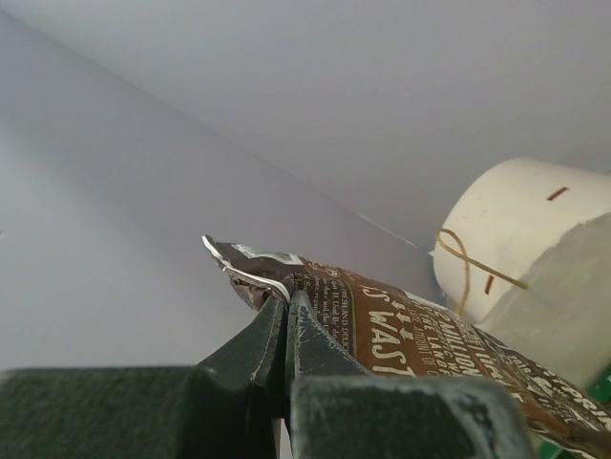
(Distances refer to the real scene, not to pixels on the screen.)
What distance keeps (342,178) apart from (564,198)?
379 millimetres

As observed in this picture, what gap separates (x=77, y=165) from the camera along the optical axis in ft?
1.546

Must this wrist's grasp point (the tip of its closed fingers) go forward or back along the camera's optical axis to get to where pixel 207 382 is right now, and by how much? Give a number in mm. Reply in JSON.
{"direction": "back", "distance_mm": 109}

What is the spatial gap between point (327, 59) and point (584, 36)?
31.1cm

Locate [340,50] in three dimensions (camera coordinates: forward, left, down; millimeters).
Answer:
(492, -40, -243)

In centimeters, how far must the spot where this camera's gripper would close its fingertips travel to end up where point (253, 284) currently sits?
1.5

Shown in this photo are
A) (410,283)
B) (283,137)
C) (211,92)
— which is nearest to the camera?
(211,92)

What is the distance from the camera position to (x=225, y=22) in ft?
1.568

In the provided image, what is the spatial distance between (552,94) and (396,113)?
0.686 ft

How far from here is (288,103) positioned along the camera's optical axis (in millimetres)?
568

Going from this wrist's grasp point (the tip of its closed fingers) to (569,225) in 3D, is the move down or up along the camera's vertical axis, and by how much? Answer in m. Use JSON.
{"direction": "up", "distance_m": 0.032}

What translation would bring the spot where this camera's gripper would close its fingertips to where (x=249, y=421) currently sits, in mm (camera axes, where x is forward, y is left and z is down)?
(-98, 0, 1)

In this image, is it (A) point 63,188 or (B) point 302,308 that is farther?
(A) point 63,188

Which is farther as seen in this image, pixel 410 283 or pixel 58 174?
pixel 410 283

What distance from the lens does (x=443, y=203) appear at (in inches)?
27.64

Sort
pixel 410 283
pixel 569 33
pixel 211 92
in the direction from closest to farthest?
pixel 569 33, pixel 211 92, pixel 410 283

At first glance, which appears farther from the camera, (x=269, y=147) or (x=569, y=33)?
(x=269, y=147)

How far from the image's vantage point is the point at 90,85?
0.529 meters

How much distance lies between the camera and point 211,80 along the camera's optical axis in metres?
0.549

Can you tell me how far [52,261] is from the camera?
0.411 metres

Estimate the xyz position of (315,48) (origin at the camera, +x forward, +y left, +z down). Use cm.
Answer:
(49.3, -0.7, -24.6)

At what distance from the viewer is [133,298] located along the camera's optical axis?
1.439ft

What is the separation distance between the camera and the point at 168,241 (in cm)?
49.4

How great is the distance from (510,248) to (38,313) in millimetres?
494

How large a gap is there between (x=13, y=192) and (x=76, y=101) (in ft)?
0.530

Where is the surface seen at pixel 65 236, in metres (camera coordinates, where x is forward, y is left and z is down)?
(0.429, 0.285, 0.005)

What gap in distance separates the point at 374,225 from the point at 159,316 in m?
0.463
